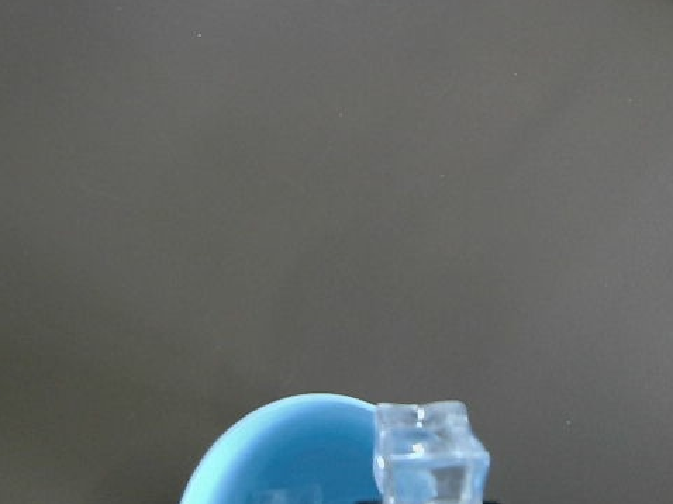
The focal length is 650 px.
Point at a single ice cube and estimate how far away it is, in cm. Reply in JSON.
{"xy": [431, 462], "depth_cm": 13.9}
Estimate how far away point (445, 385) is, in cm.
27.0
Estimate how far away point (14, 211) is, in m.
0.290
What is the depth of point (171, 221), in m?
0.291
